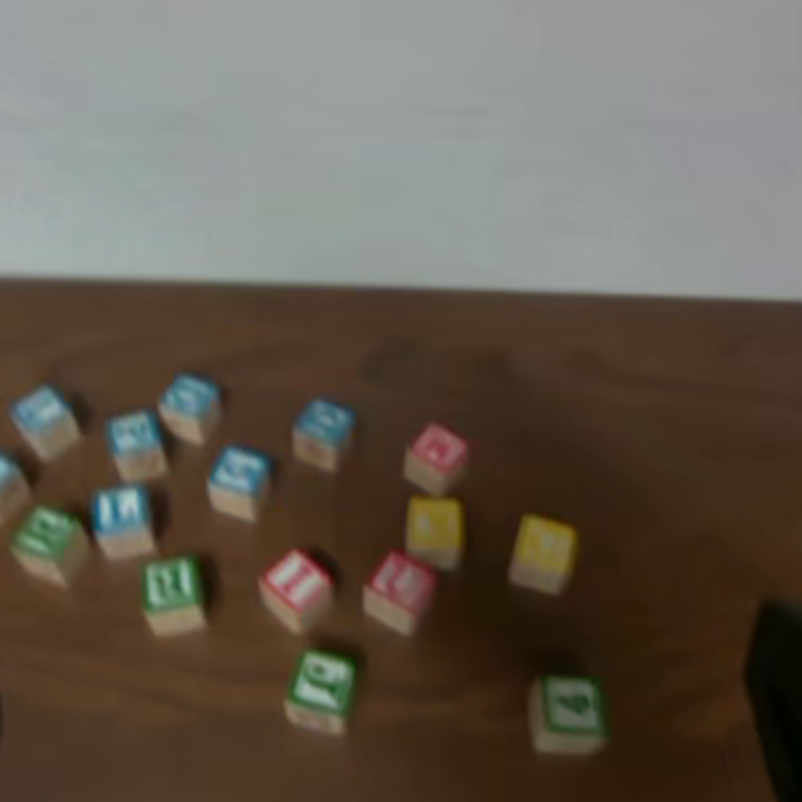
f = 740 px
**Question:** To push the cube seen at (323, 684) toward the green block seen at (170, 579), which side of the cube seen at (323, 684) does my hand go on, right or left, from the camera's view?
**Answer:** right

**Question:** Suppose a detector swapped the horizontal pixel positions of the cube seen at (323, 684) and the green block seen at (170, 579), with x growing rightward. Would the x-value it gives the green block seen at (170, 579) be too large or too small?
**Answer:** too large

